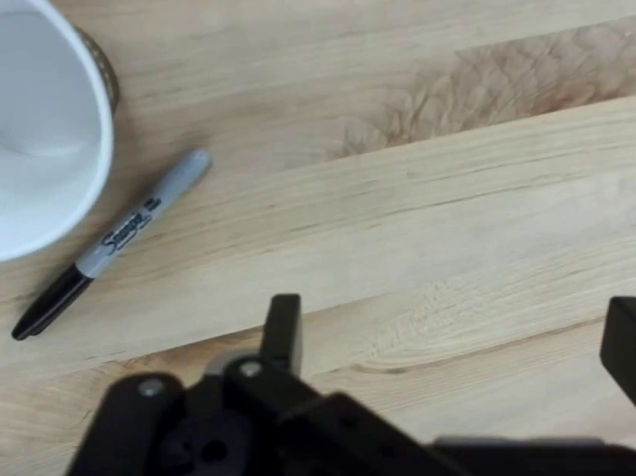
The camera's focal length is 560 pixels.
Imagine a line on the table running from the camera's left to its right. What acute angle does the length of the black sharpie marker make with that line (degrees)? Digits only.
42
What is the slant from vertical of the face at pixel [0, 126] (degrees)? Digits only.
86
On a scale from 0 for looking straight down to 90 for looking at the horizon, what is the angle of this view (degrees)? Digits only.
21
